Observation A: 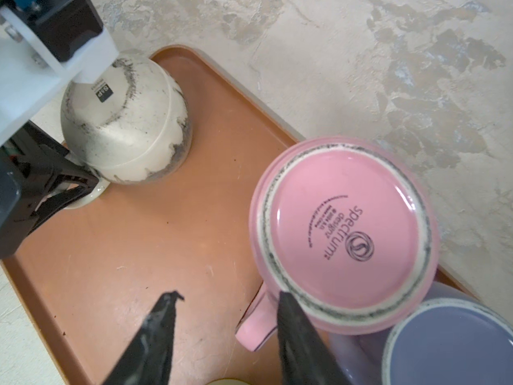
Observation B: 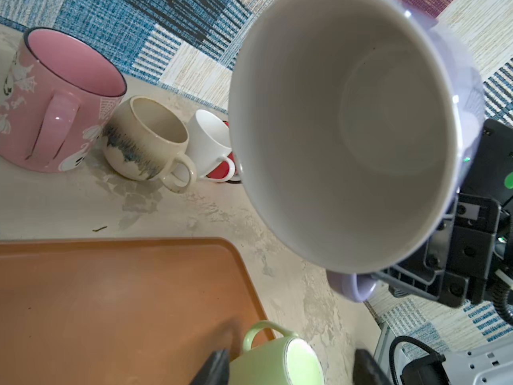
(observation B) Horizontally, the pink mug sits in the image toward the left.
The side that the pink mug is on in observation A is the right.
